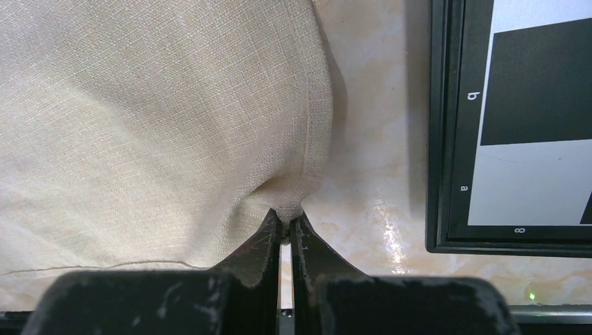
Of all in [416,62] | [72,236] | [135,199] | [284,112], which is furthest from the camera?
[72,236]

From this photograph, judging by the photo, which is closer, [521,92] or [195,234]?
[521,92]

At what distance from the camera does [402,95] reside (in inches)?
4.60

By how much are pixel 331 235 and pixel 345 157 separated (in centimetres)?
5.2

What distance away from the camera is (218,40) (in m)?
0.121

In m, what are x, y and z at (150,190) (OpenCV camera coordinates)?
(-0.088, 0.012, 0.182)

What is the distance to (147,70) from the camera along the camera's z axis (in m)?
0.136

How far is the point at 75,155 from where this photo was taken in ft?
0.589

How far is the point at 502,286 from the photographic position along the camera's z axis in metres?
0.161

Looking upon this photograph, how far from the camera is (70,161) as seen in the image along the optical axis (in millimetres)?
184

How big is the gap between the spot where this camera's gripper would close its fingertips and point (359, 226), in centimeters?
4.0

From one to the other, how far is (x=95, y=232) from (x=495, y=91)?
0.839 feet

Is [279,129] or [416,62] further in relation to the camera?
[279,129]

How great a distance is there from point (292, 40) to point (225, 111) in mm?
45

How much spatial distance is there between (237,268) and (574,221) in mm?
119

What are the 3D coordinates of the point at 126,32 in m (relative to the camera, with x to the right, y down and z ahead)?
(-0.073, -0.059, 0.128)

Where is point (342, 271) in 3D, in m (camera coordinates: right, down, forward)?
(0.012, 0.026, 0.075)

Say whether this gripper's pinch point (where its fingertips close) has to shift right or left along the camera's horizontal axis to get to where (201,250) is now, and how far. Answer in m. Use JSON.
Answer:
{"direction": "left", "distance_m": 0.058}

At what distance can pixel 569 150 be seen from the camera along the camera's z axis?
0.309ft

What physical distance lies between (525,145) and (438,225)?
4.3 cm

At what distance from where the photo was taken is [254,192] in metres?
0.154

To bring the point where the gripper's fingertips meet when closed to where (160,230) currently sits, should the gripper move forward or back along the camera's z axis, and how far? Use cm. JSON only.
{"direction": "forward", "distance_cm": 5.3}

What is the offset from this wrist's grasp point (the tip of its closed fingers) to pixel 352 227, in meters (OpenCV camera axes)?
(0.034, 0.010, 0.012)

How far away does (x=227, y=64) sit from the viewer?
126 millimetres

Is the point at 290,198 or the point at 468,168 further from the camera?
the point at 290,198

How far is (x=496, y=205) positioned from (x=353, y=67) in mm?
74

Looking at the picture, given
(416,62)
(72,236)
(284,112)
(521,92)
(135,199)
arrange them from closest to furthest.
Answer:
(521,92), (416,62), (284,112), (135,199), (72,236)
